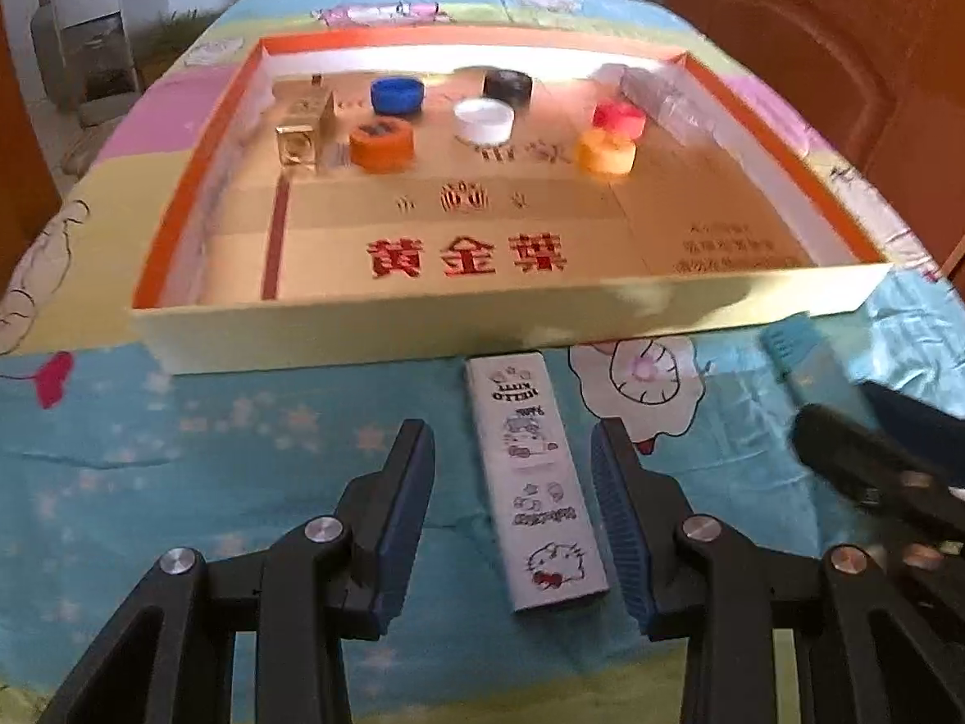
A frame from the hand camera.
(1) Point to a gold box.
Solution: [298, 140]
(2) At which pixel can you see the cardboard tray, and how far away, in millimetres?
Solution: [522, 321], 155 mm
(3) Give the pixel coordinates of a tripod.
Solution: I can't answer that: there isn't a tripod in the photo.
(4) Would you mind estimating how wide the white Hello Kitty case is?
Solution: around 25 mm
